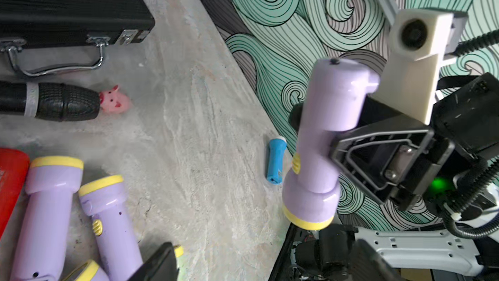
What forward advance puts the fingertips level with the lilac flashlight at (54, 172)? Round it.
Around 0.13 m.
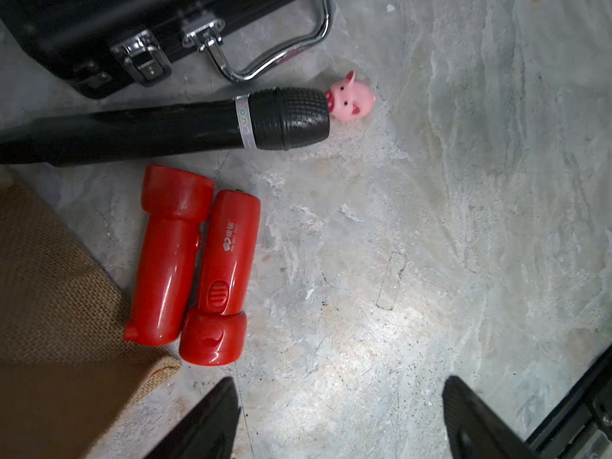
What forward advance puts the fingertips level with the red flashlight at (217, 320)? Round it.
Around 0.09 m.
